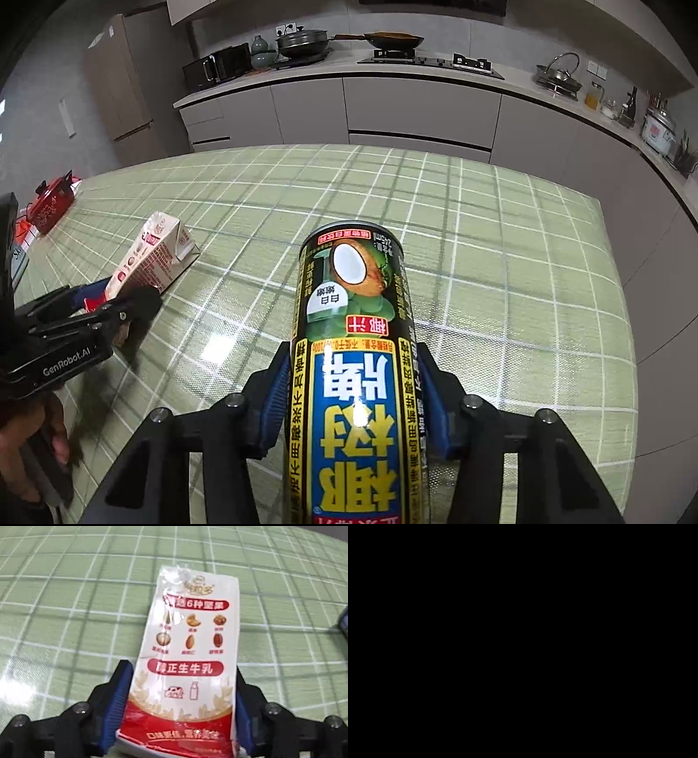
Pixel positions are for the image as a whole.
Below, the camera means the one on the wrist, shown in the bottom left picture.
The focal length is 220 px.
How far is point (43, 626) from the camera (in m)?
0.145
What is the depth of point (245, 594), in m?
0.183
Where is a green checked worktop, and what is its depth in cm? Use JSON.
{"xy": [21, 617], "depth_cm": 14.8}
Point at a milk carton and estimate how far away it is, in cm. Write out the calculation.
Position in the image: (189, 664)
Edge pixels: (137, 661), (235, 667)
Size in the image = sqrt((235 - 137)^2 + (667 - 661)^2) = 98 px
Actual size: about 4.8 cm
Depth = focal length * actual size / size in the image = 220 * 4.8 / 98 = 10.8 cm
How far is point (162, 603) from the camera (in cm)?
12.1
